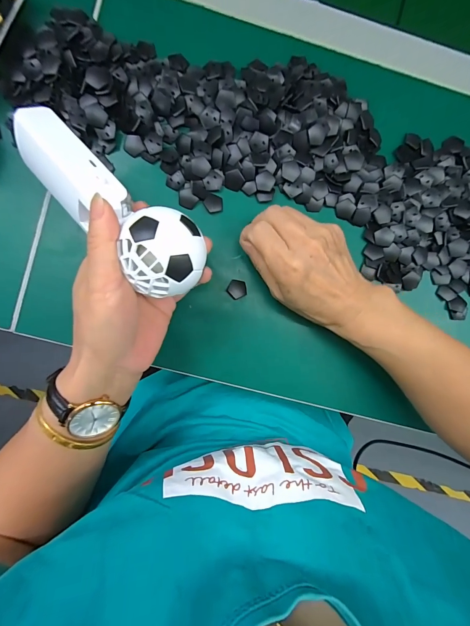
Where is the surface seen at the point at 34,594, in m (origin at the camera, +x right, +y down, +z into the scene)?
(-0.091, 0.128, 0.135)

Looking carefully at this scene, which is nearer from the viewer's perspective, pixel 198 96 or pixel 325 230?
pixel 325 230

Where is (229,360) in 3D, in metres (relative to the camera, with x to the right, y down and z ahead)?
(-0.006, 0.048, 0.296)

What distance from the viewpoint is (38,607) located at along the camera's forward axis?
12.9 cm

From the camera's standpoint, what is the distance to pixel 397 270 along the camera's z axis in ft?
0.97

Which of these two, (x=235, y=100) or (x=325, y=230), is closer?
(x=325, y=230)

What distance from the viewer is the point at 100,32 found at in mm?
273

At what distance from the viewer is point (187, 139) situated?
10.91 inches

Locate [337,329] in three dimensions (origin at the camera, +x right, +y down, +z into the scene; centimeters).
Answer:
(8.9, 1.5, 25.9)

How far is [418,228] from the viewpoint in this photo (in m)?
0.30

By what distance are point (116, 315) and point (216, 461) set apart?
13.1 centimetres

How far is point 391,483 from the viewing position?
1.10 m

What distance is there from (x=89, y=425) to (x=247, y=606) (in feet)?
0.46

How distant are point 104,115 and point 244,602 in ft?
1.19

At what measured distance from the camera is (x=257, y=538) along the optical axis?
18.5cm

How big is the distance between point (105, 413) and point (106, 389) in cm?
1.9

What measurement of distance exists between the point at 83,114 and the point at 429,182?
0.33m

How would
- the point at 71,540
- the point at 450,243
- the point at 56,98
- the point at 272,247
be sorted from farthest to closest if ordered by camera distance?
1. the point at 450,243
2. the point at 56,98
3. the point at 272,247
4. the point at 71,540

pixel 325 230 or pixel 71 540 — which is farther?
pixel 325 230

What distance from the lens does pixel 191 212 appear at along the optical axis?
0.29 meters

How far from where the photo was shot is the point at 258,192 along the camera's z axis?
28.9 cm

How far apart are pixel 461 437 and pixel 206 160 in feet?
1.06

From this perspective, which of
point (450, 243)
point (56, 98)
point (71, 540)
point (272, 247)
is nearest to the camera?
point (71, 540)
